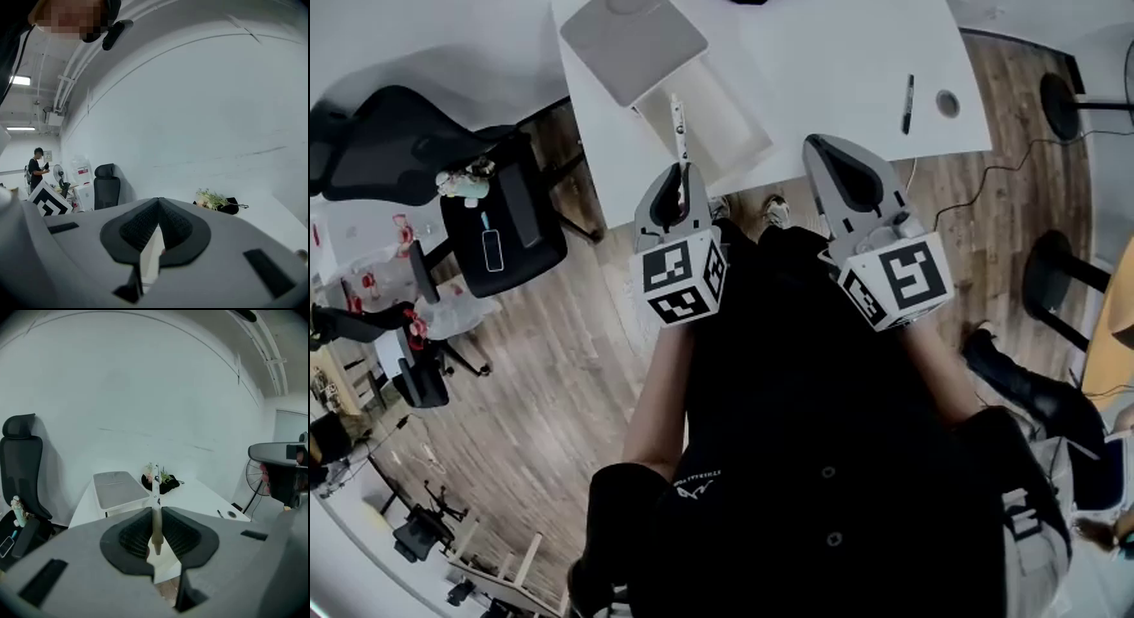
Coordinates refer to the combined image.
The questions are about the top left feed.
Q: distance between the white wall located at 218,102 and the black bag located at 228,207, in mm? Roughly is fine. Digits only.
672
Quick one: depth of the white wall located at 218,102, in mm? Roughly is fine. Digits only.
477
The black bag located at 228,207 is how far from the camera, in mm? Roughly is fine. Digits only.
386
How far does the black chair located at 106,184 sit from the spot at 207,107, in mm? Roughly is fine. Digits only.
1223
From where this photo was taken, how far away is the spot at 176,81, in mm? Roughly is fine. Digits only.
613
